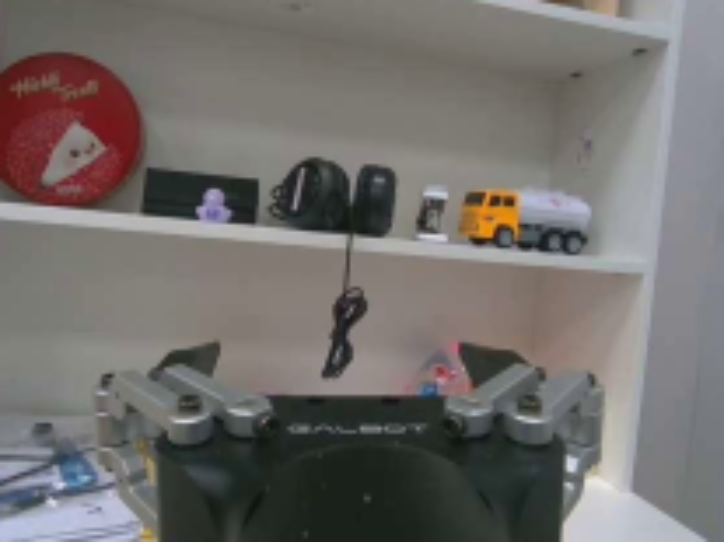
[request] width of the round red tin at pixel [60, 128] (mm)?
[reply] 222 millimetres
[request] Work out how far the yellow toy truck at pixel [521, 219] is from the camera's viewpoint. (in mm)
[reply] 769 millimetres
